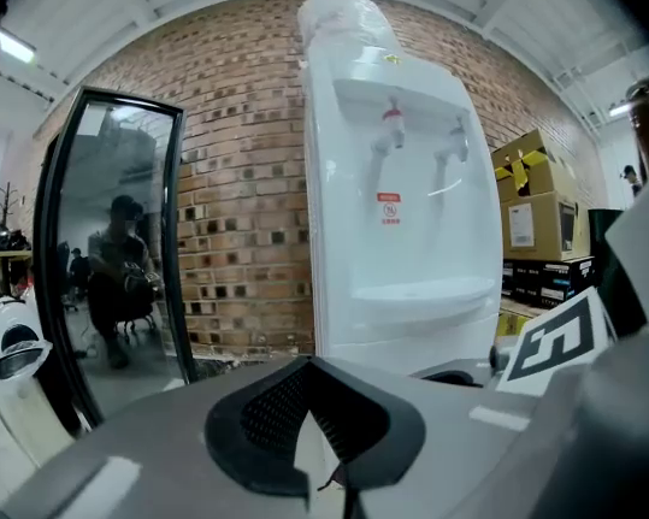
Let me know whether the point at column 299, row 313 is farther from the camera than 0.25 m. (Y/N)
Y
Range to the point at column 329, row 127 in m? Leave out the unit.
0.195
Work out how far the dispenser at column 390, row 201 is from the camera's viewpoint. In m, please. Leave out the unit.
0.237
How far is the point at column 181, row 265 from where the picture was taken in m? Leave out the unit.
0.565
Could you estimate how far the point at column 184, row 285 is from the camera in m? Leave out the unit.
0.568
